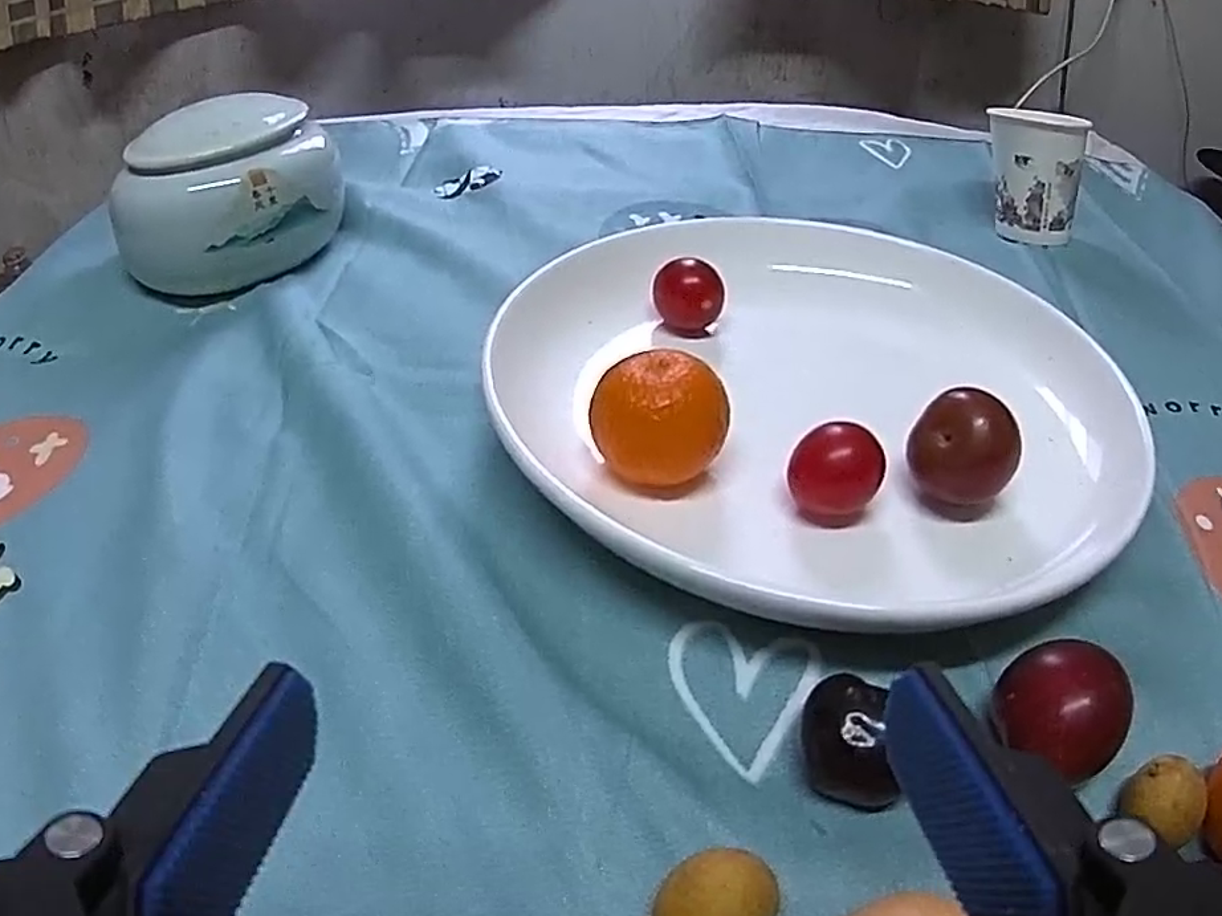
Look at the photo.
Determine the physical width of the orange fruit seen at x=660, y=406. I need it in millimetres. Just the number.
45
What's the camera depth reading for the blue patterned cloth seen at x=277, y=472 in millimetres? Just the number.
280
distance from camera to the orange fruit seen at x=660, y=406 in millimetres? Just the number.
253
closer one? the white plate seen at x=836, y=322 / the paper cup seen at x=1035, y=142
white plate
